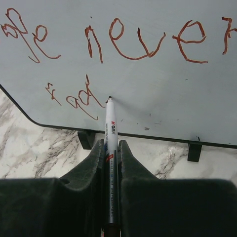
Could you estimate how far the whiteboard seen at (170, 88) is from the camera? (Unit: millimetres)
167
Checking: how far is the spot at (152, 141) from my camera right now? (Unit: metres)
0.26
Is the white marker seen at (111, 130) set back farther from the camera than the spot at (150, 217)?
Yes.
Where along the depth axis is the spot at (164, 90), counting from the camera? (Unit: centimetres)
17
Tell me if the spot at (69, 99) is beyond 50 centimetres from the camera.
No.
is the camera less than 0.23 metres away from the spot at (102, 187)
Yes.
